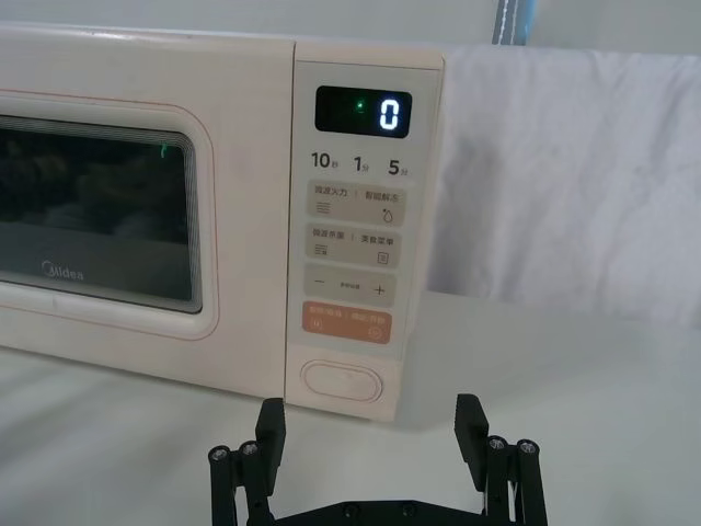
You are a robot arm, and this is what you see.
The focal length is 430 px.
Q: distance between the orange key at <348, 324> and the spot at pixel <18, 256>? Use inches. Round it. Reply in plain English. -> Approximately 10 inches.
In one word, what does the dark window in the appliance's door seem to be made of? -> Glass
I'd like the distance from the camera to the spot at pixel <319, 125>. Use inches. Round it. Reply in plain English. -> The spot at pixel <319, 125> sits about 9 inches away.
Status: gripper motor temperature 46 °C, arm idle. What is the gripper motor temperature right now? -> The gripper motor temperature is 46 °C.
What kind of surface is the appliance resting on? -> A smooth white tabletop
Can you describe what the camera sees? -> A pale Midea microwave with a dark door window stands on a white surface, with its control panel facing the camera. The panel has a small lit display, several touch keys and an oval button at the bottom. The black jaws of a gripper reach in from the lower edge, and a whitish cloth-like backdrop is behind.
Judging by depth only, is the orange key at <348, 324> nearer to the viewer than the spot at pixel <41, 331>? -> yes
